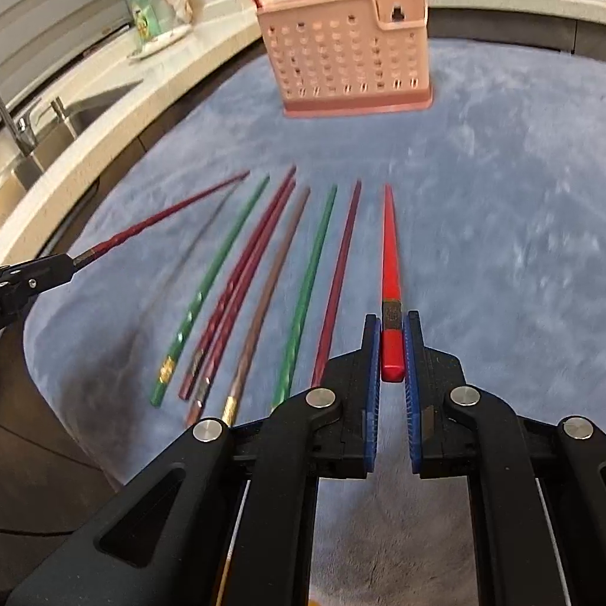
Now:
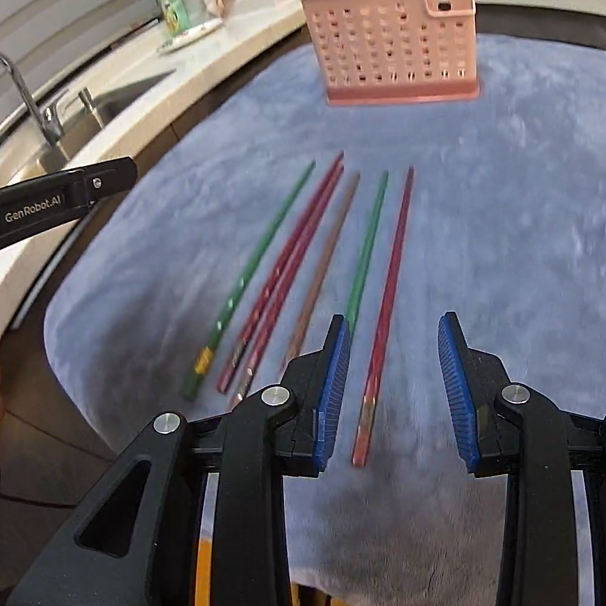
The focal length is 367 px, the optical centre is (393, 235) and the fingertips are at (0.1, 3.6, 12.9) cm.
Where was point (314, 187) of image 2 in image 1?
[267, 202]
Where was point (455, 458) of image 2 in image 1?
[395, 458]
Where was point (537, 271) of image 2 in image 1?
[477, 281]
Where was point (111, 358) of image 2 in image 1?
[86, 367]
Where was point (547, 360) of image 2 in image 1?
[482, 370]
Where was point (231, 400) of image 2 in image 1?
[193, 406]
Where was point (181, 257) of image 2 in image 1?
[146, 271]
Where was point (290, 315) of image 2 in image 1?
[242, 328]
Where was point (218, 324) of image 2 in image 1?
[179, 336]
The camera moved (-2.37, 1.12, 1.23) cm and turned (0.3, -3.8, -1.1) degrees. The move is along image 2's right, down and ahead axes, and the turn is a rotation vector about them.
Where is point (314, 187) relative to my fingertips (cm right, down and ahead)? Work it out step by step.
Match in image 1: (267, 202)
Lens distortion: too large to triangulate
Estimated depth ≈ 32.4 cm
Right of the camera = (x − centre x) × depth / focal length = (314 − 393) × 32.4 / 367 = -7.0 cm
Down from the camera = (y − centre y) × depth / focal length = (187 − 235) × 32.4 / 367 = -4.2 cm
From the fingertips = (right, down, depth) − fingertips = (-7.0, -4.2, 32.4) − (0.1, 3.6, 12.9) = (-7.1, -7.8, 19.5) cm
Is that point where the fingertips would close? no
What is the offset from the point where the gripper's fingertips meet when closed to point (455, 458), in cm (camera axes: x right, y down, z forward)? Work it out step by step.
Match in image 1: (395, 458)
Lens distortion: too large to triangulate
Estimated depth ≈ 16.5 cm
Right of the camera ≈ 3.2 cm
Down from the camera ≈ 11.7 cm
From the fingertips = (right, down, depth) − fingertips = (3.2, 11.7, 16.5) − (0.1, 3.6, 12.9) = (3.1, 8.1, 3.6) cm
Is that point where the fingertips would close? no
